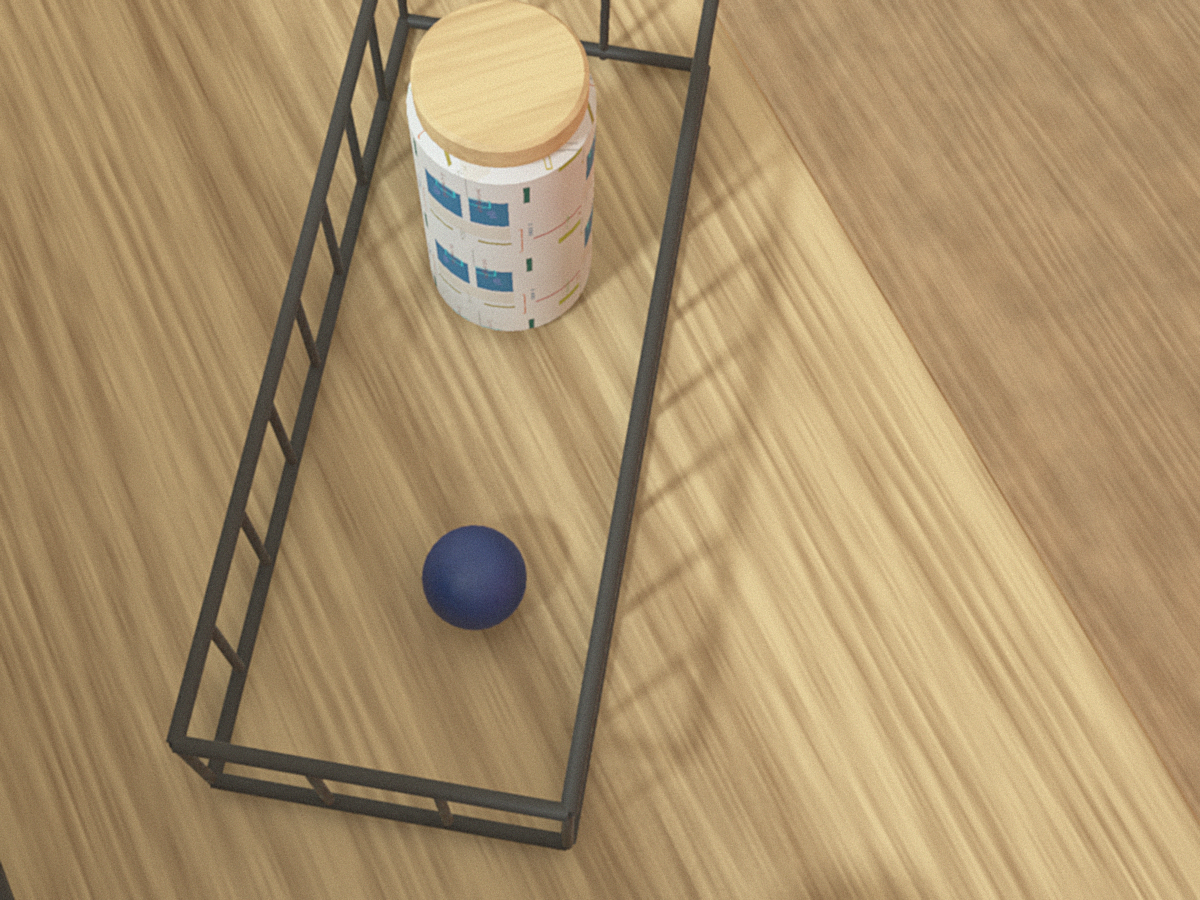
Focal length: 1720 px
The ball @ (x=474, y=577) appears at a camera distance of 68 cm.
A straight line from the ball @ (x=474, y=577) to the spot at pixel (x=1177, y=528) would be 112 cm long.
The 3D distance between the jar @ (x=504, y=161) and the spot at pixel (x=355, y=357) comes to 16 cm.
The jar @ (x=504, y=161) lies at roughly 63 cm from the camera.
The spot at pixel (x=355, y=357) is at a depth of 76 cm.
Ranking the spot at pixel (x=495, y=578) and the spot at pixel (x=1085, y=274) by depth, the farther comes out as the spot at pixel (x=1085, y=274).
